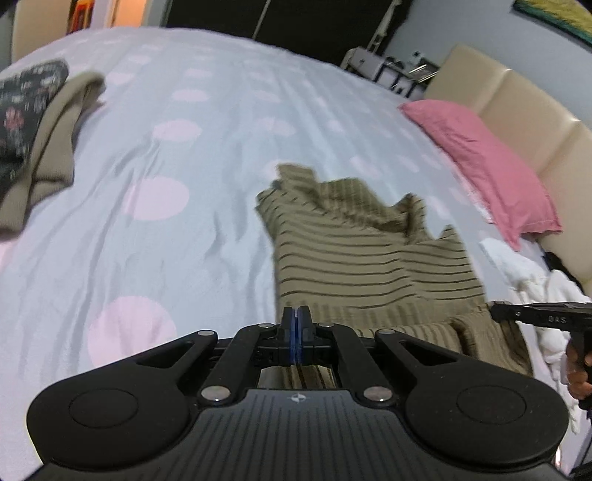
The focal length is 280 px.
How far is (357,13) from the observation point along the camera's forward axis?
1.644 m

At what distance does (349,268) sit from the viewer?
0.919 ft

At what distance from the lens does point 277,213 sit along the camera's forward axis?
0.289 m

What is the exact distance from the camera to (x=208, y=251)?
0.818 ft

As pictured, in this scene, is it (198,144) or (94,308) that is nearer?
(94,308)

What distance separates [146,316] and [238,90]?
52.7 centimetres

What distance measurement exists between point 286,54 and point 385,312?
120.2cm

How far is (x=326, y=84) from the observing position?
85.4cm

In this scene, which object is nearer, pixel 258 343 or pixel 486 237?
pixel 258 343

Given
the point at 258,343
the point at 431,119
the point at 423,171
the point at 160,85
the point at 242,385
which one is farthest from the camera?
the point at 431,119

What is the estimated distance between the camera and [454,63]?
46.71 inches

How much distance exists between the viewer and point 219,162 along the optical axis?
1.119 ft

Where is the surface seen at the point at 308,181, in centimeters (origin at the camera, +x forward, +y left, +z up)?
(32.0, -1.2, 7.7)

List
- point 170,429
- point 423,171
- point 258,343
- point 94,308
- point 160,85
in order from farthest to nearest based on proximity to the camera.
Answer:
point 423,171 > point 160,85 > point 94,308 > point 258,343 > point 170,429

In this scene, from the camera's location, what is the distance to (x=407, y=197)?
1.347 feet

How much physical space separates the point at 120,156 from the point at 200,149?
0.365 ft

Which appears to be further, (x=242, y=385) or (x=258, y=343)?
(x=258, y=343)

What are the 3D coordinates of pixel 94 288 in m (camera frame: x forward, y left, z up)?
(0.178, 0.165, -0.034)

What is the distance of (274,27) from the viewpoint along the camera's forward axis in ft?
5.502

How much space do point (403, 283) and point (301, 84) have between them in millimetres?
694

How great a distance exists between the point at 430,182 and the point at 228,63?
64.7 cm

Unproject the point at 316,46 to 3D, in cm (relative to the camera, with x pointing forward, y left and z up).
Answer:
(185.9, -15.4, 166.8)

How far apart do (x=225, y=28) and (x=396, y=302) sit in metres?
2.327
